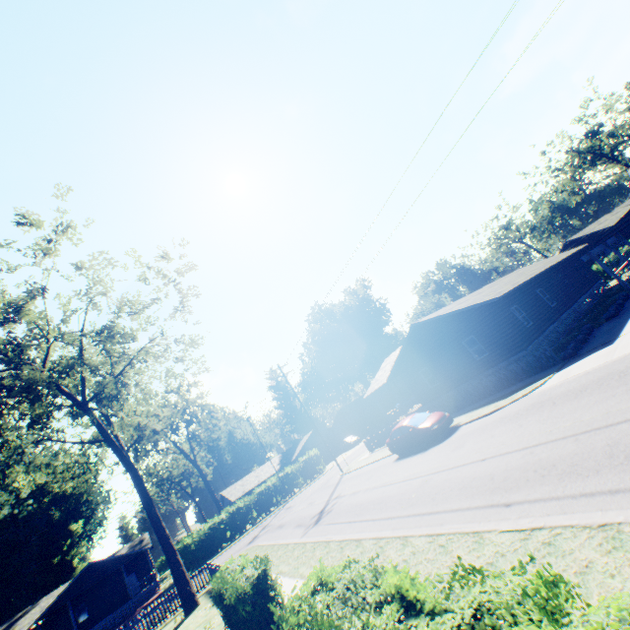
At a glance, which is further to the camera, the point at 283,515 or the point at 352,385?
the point at 352,385

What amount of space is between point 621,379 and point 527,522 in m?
6.38

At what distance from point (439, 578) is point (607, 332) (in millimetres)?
18226

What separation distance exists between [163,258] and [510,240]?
2727 inches

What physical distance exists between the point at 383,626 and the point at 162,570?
268ft

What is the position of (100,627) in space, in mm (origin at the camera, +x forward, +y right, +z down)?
(32594, -22154, 32339)

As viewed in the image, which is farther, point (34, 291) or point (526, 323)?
point (526, 323)

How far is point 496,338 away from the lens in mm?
20344

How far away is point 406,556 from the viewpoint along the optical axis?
7754 mm

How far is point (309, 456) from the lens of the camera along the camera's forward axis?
43.6 m

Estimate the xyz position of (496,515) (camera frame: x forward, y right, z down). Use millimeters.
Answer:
(7164, 4131, 4556)

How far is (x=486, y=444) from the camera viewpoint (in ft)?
38.6

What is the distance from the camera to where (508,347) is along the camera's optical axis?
786 inches

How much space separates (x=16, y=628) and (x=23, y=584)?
72.6ft

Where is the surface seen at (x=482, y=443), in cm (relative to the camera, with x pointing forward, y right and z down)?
(1216, 648, 496)

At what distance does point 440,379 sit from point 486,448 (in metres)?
13.7

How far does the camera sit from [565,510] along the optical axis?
588cm

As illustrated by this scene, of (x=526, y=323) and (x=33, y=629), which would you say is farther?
(x=33, y=629)

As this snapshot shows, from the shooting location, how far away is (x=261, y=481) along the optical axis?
169 ft

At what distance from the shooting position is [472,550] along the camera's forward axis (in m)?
6.30

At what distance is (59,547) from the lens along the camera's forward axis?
51.9 metres

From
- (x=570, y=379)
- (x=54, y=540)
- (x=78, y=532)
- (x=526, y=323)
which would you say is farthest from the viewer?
(x=78, y=532)

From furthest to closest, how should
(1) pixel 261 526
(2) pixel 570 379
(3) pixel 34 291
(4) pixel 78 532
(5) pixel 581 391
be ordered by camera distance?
1. (4) pixel 78 532
2. (1) pixel 261 526
3. (3) pixel 34 291
4. (2) pixel 570 379
5. (5) pixel 581 391
